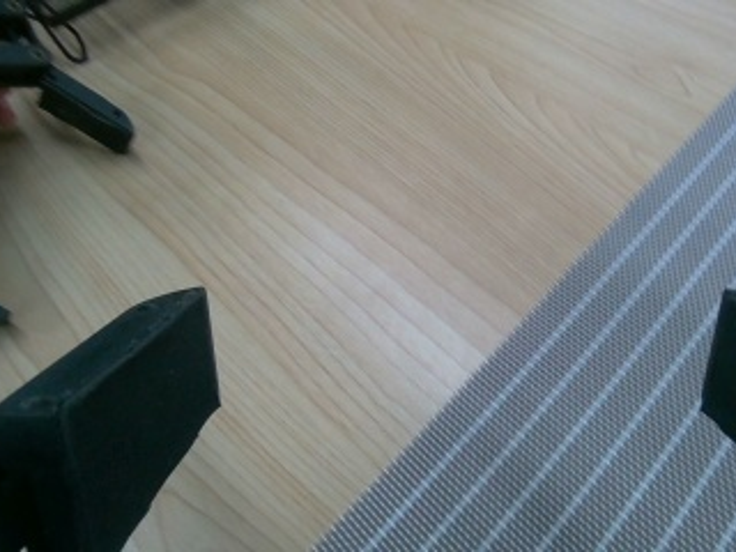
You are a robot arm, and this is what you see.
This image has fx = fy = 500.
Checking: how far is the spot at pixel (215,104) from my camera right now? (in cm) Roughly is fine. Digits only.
27
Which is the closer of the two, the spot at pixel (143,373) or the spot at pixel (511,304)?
spot at pixel (143,373)
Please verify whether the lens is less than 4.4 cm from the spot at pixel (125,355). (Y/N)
N
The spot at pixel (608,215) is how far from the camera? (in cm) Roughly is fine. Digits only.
20
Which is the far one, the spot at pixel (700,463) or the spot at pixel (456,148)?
spot at pixel (456,148)
